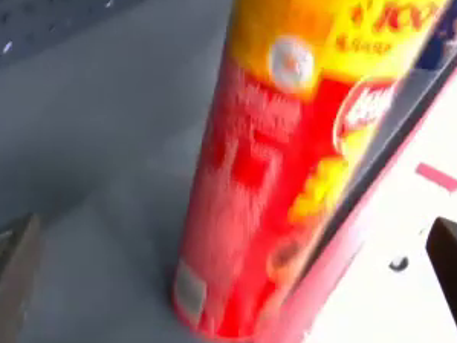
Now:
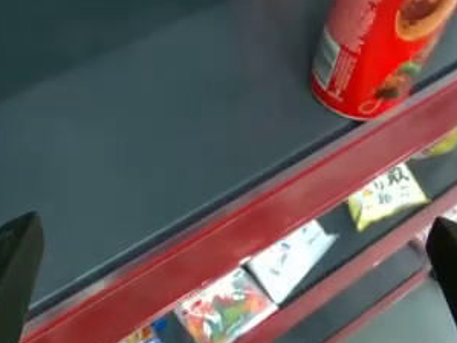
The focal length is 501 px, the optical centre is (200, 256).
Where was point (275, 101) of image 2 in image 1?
[141, 342]
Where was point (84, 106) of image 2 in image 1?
out of view
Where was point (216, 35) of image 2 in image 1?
[51, 270]
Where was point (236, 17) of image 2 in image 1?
[69, 241]
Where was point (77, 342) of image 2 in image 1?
out of view
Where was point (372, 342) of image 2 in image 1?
out of view
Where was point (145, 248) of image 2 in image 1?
out of view
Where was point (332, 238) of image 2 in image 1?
out of view
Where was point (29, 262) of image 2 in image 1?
on the gripper
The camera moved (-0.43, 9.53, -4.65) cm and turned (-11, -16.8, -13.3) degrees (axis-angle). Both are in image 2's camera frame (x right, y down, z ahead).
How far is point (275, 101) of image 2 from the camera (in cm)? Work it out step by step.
Match in image 1: (141, 342)
Lens distortion: small
Without the rotation = (141, 342) rotated by (11, 16.8, 13.3) degrees = (281, 247)
Parallax in y = 247 - 101 = 146 px
Pixels from centre = 247 - 256 = -9 px
Depth = (focal length * move down - pixels from centre * move ahead) / parallax = (501 * 9.53 - (-9) * (-4.65)) / 146 = (4774.53 - 41.85) / 146 = 4732.68 / 146 = 32.4 cm
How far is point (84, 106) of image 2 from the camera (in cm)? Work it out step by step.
Match in image 1: out of view, so can't triangulate
Estimated depth ≈ 32.1 cm
